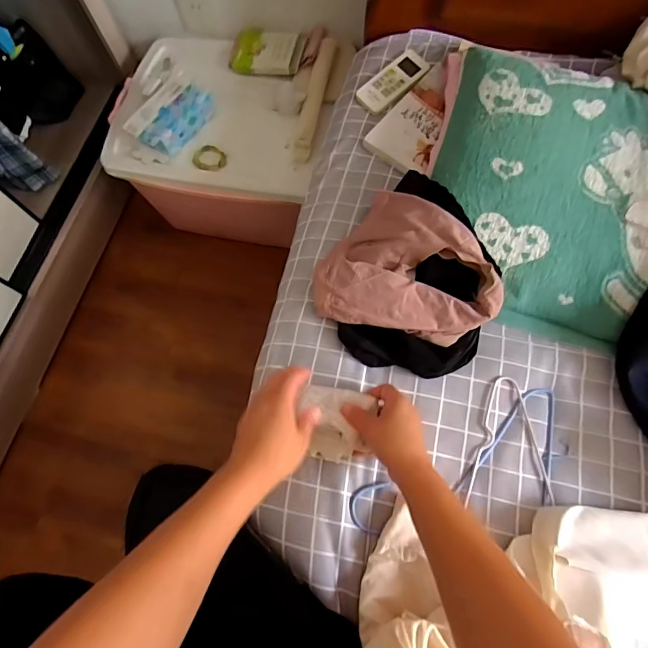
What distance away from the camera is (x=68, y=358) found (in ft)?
3.719

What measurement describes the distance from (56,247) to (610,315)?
3.888 ft

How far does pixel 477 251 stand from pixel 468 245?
0.014m

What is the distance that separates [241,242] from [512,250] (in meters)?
0.766

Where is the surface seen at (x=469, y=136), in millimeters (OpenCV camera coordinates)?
(205, -263, 602)

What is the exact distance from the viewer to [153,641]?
0.958 ft

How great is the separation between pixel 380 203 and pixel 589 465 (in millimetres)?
432

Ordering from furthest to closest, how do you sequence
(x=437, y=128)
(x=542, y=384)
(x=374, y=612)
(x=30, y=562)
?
(x=30, y=562) > (x=437, y=128) > (x=542, y=384) > (x=374, y=612)

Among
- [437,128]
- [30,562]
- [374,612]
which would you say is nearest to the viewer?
[374,612]

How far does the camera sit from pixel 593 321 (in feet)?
1.867

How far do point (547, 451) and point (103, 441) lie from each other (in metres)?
0.986

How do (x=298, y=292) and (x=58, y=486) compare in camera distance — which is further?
(x=58, y=486)

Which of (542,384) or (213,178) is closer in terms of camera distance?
(542,384)

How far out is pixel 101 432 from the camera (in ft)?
3.501

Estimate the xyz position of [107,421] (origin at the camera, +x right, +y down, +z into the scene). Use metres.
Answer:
(-0.542, 0.243, 1.076)

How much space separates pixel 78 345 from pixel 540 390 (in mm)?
1102

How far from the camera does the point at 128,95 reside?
3.436 ft

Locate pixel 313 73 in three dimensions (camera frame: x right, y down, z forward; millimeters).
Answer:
(-23, -566, 968)

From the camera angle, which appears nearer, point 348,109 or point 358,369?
point 358,369

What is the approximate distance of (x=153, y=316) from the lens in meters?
1.148

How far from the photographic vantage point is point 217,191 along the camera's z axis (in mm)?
959

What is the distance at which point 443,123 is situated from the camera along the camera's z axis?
2.263 ft

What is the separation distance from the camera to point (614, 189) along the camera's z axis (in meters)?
0.564
